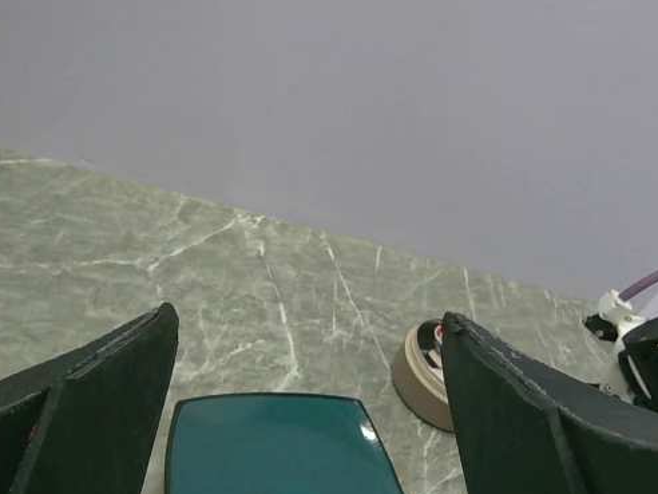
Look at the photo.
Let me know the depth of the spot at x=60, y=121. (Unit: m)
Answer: Approx. 0.602 m
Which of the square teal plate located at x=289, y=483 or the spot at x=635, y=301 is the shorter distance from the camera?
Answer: The square teal plate located at x=289, y=483
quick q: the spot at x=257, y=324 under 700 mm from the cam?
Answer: Yes
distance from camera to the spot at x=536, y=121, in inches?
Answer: Approx. 26.8 in
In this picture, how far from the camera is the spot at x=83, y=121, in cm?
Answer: Approx. 60.5 cm
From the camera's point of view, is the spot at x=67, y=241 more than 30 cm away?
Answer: Yes
